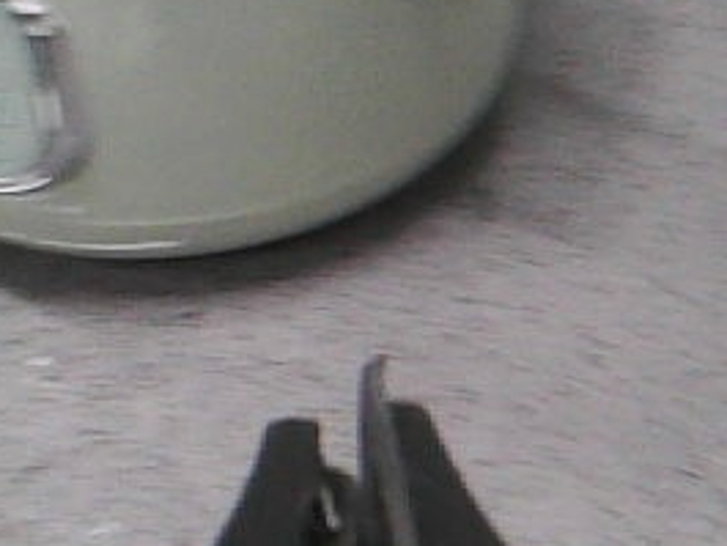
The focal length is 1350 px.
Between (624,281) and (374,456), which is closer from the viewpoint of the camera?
(374,456)

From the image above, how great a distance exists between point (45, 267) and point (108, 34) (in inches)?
4.31

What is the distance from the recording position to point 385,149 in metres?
0.405

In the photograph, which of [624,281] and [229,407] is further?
[624,281]

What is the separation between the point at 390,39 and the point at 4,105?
108 mm

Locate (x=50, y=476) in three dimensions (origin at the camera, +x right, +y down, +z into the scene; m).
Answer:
(-0.085, 0.055, 0.373)

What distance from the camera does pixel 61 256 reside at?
432 mm

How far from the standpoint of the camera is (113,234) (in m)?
0.392

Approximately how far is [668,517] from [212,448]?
12.4 cm

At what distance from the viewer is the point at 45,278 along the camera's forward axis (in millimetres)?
424

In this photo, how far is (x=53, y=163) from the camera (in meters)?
0.366

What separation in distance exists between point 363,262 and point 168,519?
0.361ft

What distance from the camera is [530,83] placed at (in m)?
0.502

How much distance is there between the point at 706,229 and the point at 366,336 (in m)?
0.122

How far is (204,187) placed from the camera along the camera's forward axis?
38.4 cm

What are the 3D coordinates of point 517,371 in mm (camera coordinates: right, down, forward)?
(45, 29, 402)

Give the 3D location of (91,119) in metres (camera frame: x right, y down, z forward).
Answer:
(-0.073, -0.041, 0.360)

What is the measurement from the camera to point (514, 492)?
371 millimetres

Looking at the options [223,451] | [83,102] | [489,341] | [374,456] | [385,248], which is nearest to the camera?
[374,456]

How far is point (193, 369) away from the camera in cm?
40.0

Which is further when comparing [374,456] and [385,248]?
[385,248]

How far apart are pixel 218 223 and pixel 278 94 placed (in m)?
0.047

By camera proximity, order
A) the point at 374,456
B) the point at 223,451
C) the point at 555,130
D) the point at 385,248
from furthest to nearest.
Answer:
the point at 555,130 → the point at 385,248 → the point at 223,451 → the point at 374,456
